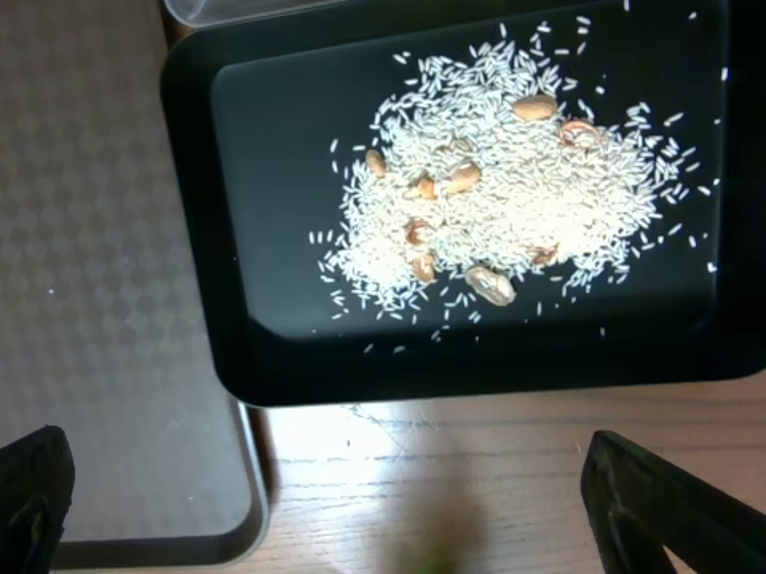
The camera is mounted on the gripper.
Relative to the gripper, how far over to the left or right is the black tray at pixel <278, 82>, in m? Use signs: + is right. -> -0.023
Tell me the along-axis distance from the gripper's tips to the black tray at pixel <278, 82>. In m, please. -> 0.214
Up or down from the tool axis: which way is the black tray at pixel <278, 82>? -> up
